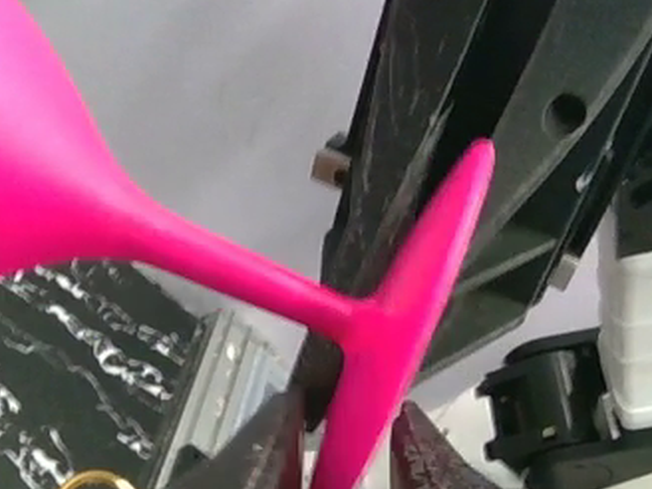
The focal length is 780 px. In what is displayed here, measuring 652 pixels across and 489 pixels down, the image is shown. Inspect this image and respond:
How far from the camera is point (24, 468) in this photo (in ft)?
1.98

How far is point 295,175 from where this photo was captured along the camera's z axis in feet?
2.50

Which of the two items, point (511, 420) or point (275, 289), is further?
point (511, 420)

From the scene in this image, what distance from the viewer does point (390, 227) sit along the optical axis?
163 mm

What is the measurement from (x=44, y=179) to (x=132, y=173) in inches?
26.69

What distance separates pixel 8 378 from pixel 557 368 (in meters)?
0.43

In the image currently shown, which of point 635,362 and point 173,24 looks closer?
point 635,362

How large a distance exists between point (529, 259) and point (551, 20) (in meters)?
0.06

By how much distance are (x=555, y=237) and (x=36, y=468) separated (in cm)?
53.7

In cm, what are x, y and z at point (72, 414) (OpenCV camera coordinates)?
(-21.7, 14.6, 66.3)

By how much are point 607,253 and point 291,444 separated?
27.1 cm

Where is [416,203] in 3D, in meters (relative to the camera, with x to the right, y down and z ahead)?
(0.019, -0.008, 0.168)

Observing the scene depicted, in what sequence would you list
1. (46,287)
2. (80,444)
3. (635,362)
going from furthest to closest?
(46,287) → (80,444) → (635,362)

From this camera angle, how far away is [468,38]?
16.8 centimetres

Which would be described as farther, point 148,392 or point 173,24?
point 148,392

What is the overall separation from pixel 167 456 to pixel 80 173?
638mm

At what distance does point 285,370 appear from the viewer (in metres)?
0.93

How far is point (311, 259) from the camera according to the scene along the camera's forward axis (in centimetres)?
82.7

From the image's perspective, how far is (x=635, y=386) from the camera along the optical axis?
432 mm

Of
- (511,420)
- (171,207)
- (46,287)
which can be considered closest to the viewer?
(511,420)

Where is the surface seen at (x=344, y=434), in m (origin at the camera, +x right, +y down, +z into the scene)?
(0.003, 0.031, 0.124)

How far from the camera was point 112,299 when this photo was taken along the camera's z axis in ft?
2.51

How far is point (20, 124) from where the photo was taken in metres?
0.12
